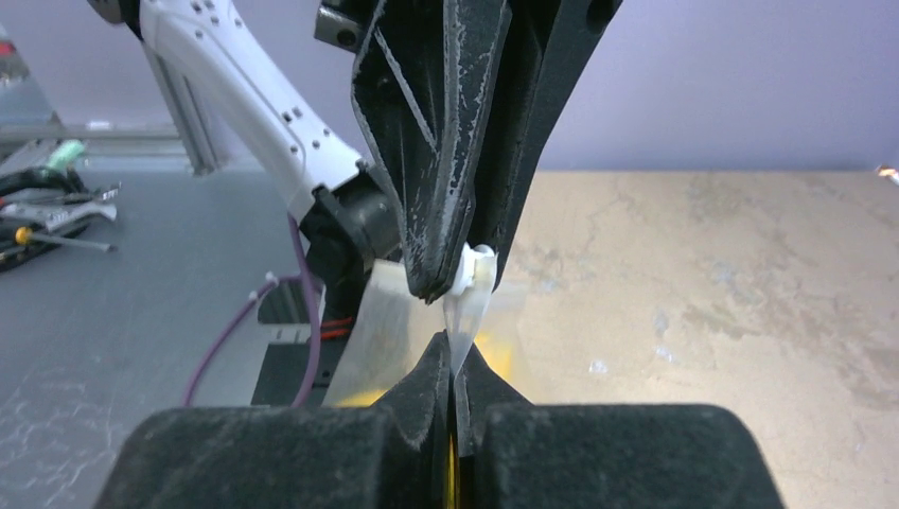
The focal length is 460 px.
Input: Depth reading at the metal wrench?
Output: about 52.9 centimetres
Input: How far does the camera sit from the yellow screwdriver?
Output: about 51.2 centimetres
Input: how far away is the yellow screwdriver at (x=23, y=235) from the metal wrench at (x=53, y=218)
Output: about 3.2 centimetres
